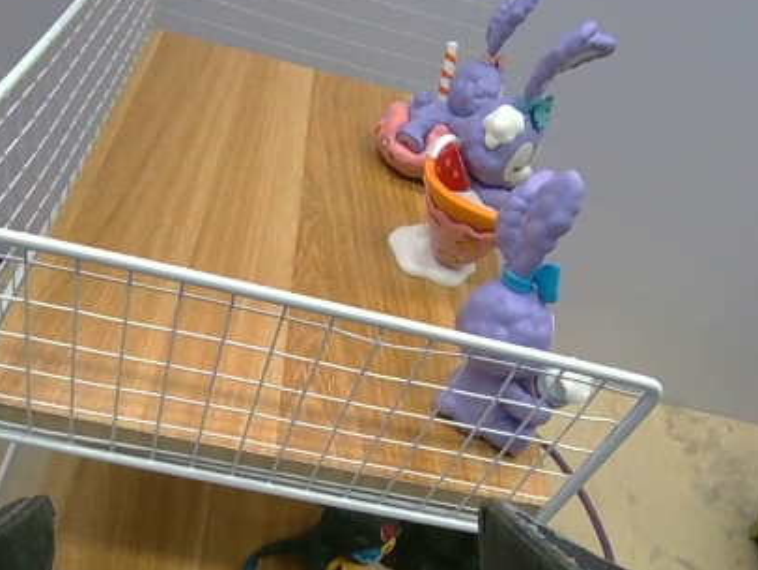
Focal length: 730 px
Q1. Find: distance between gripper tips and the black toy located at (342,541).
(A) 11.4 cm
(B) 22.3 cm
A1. (B)

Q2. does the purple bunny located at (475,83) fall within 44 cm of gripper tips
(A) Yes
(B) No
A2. (A)

